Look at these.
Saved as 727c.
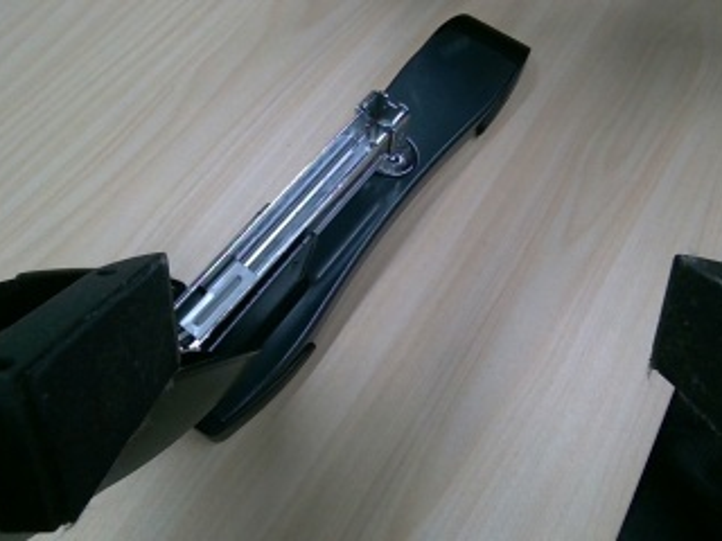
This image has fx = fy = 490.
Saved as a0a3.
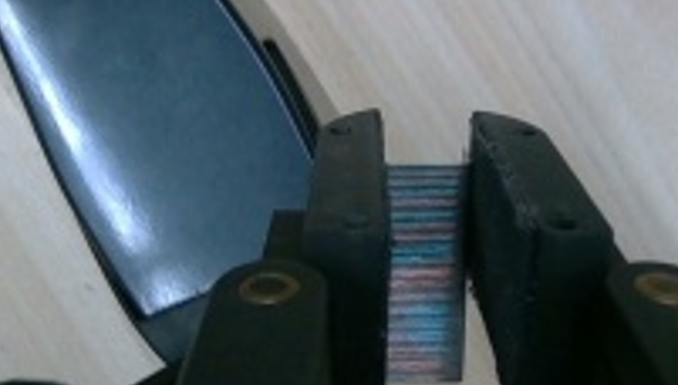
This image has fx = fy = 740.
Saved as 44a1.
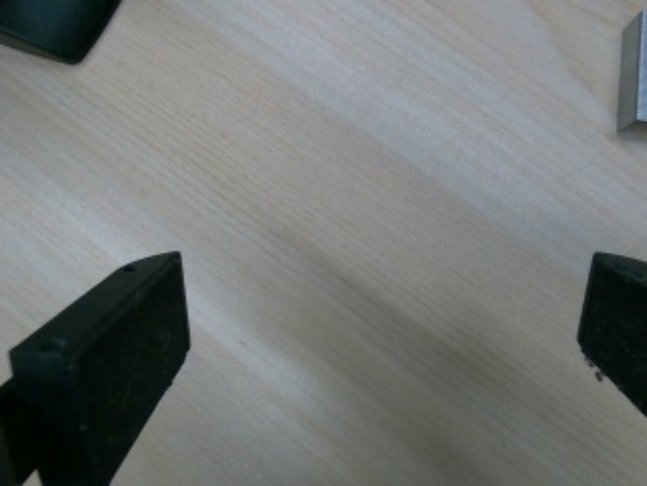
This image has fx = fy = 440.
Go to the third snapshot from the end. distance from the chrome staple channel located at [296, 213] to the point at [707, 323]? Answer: 132 mm.
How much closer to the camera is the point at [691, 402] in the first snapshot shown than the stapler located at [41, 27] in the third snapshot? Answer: 63 mm.
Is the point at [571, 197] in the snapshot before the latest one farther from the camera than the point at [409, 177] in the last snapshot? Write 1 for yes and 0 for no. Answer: 0
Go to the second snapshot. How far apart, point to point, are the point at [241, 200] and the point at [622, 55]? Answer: 86 mm.
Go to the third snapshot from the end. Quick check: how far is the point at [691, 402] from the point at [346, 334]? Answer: 135 mm.
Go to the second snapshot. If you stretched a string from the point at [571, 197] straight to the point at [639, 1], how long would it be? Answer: 94 mm.
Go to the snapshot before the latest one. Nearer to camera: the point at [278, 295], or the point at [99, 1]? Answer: The point at [278, 295].
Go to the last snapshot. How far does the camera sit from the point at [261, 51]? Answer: 149 mm.
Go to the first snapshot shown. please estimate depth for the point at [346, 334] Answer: 202 mm.
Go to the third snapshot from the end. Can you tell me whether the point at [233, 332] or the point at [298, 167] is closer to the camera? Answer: The point at [233, 332].
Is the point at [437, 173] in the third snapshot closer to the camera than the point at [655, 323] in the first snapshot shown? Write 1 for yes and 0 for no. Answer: 1
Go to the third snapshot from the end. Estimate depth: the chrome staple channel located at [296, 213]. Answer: 179 mm.
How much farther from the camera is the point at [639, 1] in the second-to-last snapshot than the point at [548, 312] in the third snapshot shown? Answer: 26 mm.
